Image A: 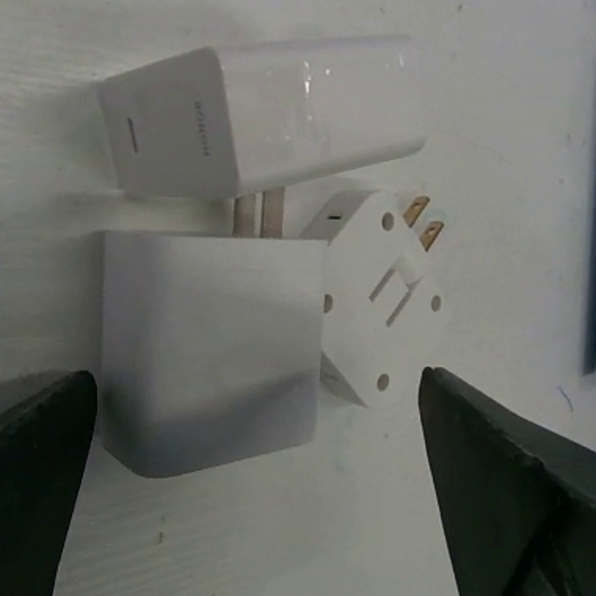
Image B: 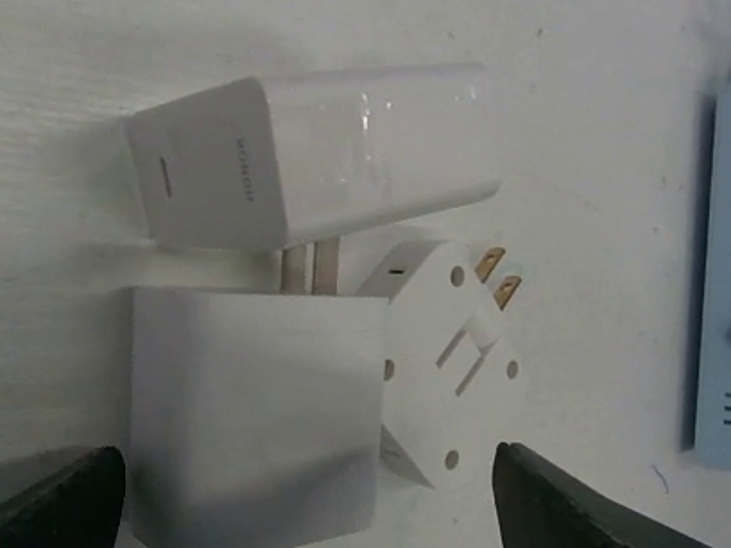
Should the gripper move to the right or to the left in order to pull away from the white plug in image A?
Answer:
Right.
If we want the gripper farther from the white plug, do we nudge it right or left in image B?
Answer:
Right.
